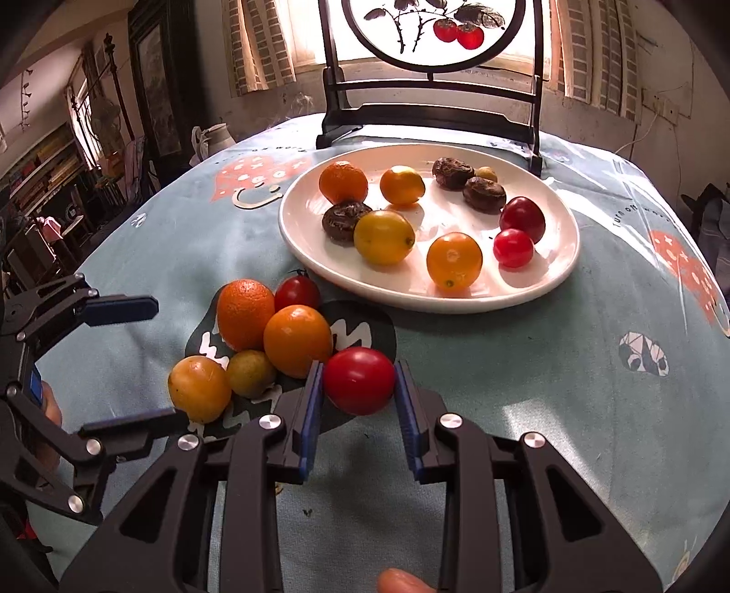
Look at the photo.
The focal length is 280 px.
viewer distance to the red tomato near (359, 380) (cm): 10.7
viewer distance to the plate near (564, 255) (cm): 16.2
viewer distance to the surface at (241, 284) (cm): 15.5
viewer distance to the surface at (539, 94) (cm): 26.3
